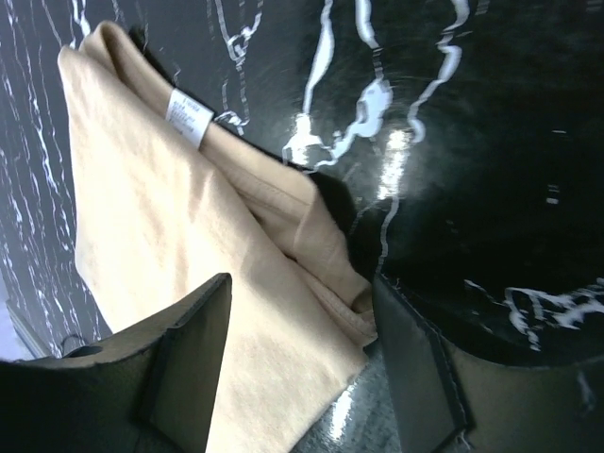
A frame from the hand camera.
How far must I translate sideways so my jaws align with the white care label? Close to 6.0 cm left.
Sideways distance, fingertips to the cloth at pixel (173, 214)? Approximately 6.9 cm left.
